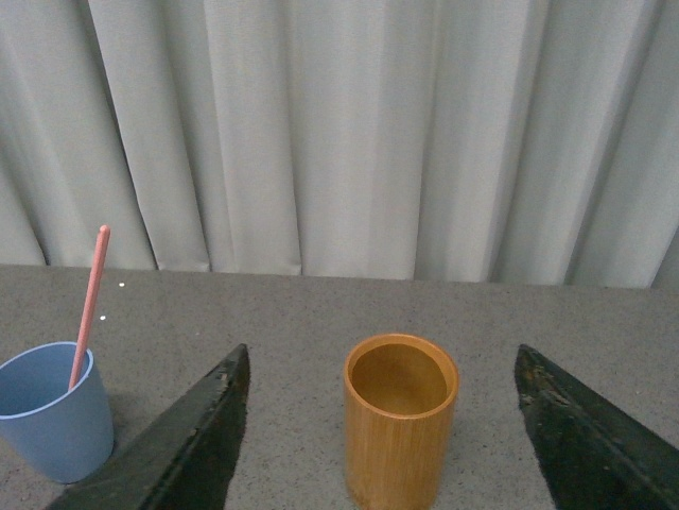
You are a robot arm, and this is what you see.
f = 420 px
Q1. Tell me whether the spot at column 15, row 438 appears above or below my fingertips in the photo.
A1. below

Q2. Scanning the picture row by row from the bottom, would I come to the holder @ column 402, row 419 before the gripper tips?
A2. yes

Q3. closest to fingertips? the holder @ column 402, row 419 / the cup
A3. holder

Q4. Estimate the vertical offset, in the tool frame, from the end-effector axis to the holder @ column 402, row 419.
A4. 6.7 inches down

